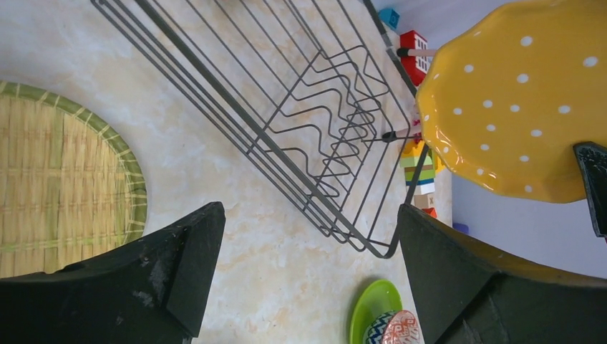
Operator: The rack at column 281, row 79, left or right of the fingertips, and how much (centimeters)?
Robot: It comes to 3.7 cm left.
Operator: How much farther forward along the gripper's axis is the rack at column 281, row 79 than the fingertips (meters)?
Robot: 0.287 m along the approach axis.
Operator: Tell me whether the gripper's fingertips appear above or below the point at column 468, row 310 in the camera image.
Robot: The gripper's fingertips appear above the point at column 468, row 310 in the camera image.
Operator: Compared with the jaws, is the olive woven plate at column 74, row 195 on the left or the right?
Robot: That's left.
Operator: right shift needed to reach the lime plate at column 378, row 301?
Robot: yes
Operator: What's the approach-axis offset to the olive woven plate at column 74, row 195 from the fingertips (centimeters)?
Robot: 6.2 cm more.
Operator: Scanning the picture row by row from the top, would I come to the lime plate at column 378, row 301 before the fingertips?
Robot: No.
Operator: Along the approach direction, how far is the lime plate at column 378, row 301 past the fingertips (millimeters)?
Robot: Estimated 92 mm.
